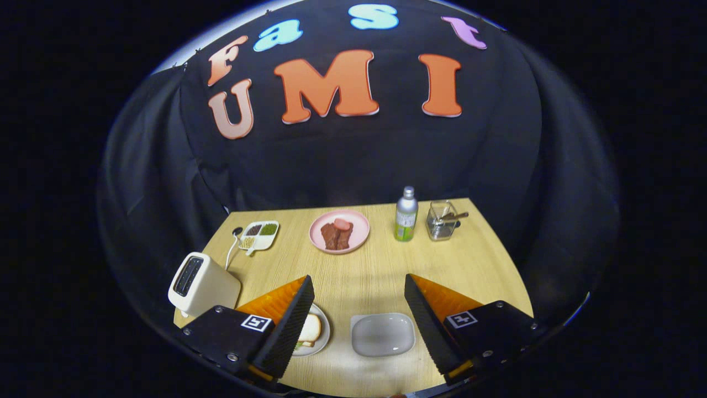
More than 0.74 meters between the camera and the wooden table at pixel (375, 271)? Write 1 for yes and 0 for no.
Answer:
0
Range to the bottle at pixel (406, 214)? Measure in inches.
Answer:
roughly 18.8 inches
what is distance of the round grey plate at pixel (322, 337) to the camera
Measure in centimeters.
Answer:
roughly 29.7 centimeters
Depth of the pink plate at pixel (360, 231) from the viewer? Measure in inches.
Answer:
roughly 24.1 inches
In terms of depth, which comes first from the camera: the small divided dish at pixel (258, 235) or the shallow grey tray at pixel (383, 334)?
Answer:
the shallow grey tray
